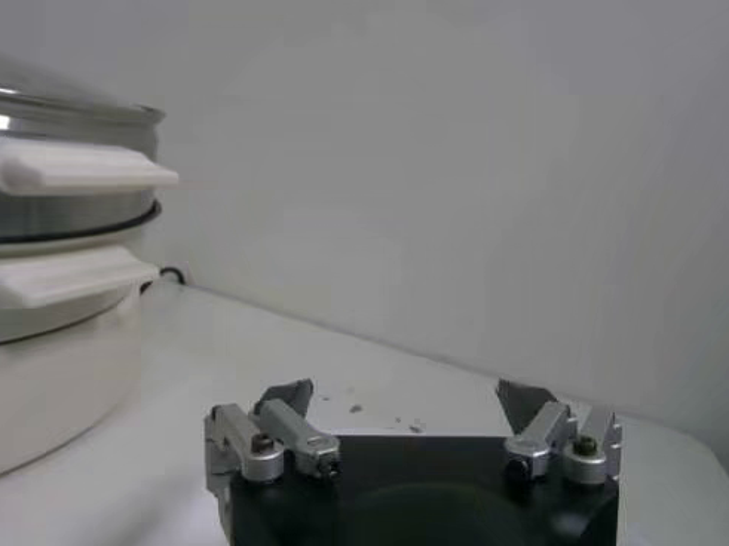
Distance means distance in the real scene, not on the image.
The straight-line distance between the spot at (86,68) and the spot at (446,217) is 51 centimeters.
Looking through the camera, the spot at (446,217) is about 53 centimeters away.
Depth-wise, of the spot at (360,460) and the spot at (86,68), the nearer is the spot at (360,460).
The 3D distance between the spot at (692,98) and the spot at (360,460) comes to 46 centimeters.
The camera depth at the spot at (134,330) is 37 centimeters.
Out of the spot at (449,66) and the spot at (692,98), the one further from the camera is the spot at (449,66).
The range from the camera to the spot at (453,204) is 52 centimeters.
The direct distance between the spot at (134,330) and the spot at (449,66) works out to 39 centimeters.
